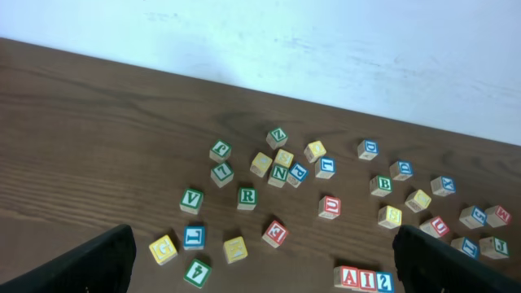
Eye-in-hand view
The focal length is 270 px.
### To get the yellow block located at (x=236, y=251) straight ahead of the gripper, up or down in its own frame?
down

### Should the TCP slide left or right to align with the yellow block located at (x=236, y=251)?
left

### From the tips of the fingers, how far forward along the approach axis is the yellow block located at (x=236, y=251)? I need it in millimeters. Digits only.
222

